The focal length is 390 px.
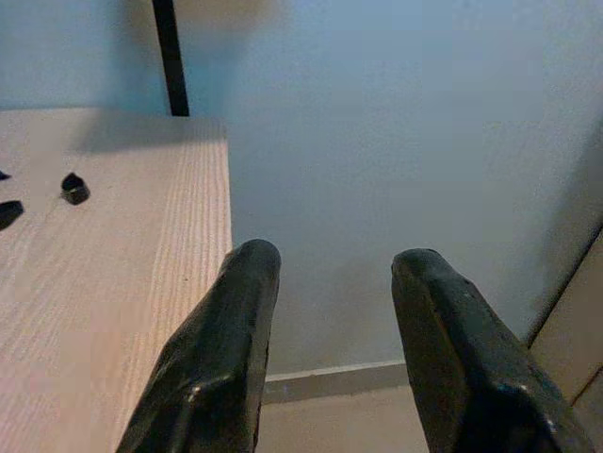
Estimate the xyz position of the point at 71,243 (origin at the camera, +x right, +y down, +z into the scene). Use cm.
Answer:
(-15.0, 1.0, 24.8)

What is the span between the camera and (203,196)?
298mm

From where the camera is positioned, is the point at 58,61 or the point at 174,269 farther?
the point at 58,61

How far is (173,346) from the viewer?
0.206ft

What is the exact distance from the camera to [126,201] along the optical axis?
0.947 feet

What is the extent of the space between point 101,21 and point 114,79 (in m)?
0.06

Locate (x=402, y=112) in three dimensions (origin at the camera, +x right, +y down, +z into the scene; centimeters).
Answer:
(13.8, -16.1, 54.0)

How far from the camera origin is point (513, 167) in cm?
64.6

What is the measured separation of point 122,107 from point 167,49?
0.10 metres

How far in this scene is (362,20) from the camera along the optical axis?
45.5 centimetres

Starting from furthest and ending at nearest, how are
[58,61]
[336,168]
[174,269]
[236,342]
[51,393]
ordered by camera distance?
[336,168] > [58,61] > [174,269] > [51,393] > [236,342]

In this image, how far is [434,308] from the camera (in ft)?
0.24

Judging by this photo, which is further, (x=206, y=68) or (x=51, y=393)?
(x=206, y=68)

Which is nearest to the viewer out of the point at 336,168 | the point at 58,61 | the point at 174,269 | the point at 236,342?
the point at 236,342

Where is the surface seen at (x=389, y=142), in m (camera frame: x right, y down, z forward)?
(0.124, -0.125, 0.565)

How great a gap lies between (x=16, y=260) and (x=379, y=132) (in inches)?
17.80

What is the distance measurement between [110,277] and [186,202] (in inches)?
3.33

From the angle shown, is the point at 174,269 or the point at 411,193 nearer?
the point at 174,269

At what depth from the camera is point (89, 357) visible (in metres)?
0.18

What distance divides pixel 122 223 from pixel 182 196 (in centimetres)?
4.9

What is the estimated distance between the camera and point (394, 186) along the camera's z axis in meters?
0.61

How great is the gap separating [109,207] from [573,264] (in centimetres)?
90.0

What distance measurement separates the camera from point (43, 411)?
16.4 cm
